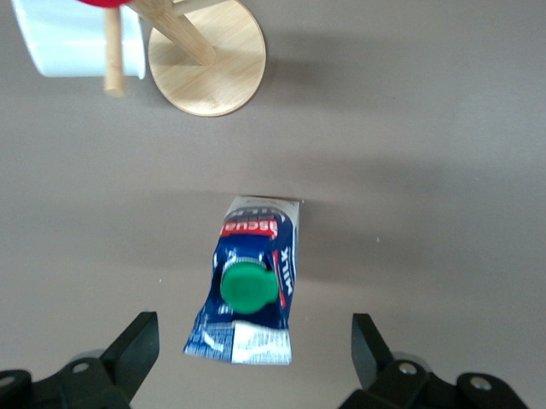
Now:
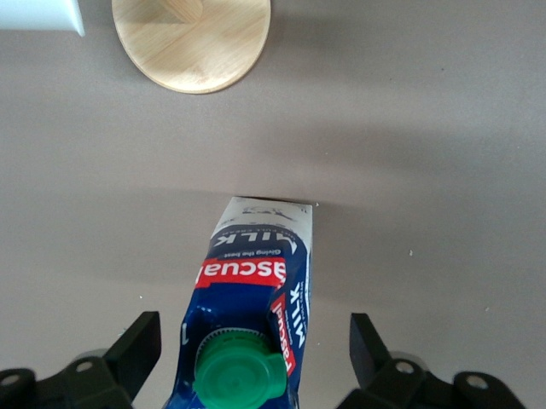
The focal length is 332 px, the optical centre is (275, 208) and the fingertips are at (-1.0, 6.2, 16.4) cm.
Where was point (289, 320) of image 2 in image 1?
[280, 272]
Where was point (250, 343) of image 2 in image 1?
[255, 266]
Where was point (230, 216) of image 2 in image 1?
[237, 205]
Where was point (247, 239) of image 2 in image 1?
[252, 213]
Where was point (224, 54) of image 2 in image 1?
[231, 88]
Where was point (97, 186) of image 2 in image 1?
[128, 188]
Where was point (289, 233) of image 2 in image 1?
[280, 211]
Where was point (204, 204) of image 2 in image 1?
[214, 202]
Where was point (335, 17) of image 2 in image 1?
[313, 61]
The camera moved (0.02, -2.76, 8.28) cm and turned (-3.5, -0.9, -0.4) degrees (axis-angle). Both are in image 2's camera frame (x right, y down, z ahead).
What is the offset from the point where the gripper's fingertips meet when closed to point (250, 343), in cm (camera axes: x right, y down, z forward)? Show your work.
Match in image 1: (255, 266)
Lens distortion: small
Without the rotation = (255, 266) rotated by (3.5, 0.9, 0.4) degrees = (260, 245)
Disparity in y = 245 − 343 = -98 px
Pixels from centre = 245 − 208 = 37 px
Depth = (focal length × move down − pixels from centre × move ahead) ÷ disparity = (332 × (-2.76) − 37 × 8.28) ÷ (-98) = (-916.32 − 306.36) ÷ (-98) = -1222.68 ÷ (-98) = 12.5 cm
Right of the camera = (x − centre x) × depth ÷ focal length = (250 − 275) × 12.5 ÷ 332 = -0.9 cm
Down from the camera = (y − centre y) × depth ÷ focal length = (343 − 208) × 12.5 ÷ 332 = 5.1 cm
From the fingertips = (right, down, depth) − fingertips = (-0.9, 5.1, 12.5) − (-1.0, 6.2, 16.4) = (0.1, -1.1, -3.9) cm
Between the fingers? maybe
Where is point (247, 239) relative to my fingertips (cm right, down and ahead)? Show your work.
Match in image 1: (252, 213)
Lens distortion: small
Without the rotation = (252, 213) rotated by (3.5, 0.9, 0.4) degrees = (257, 193)
Disparity in y = 193 − 239 = -46 px
Pixels from centre = 193 − 208 = -15 px
Depth = (focal length × move down − pixels from centre × move ahead) ÷ disparity = (332 × (-2.76) − (-15) × 8.28) ÷ (-46) = (-916.32 − (-124.2)) ÷ (-46) = -792.12 ÷ (-46) = 17.2 cm
Right of the camera = (x − centre x) × depth ÷ focal length = (247 − 275) × 17.2 ÷ 332 = -1.5 cm
Down from the camera = (y − centre y) × depth ÷ focal length = (239 − 208) × 17.2 ÷ 332 = 1.6 cm
From the fingertips = (right, down, depth) − fingertips = (-1.5, 1.6, 17.2) − (-1.0, 6.2, 16.4) = (-0.5, -4.6, 0.8) cm
Between the fingers? no
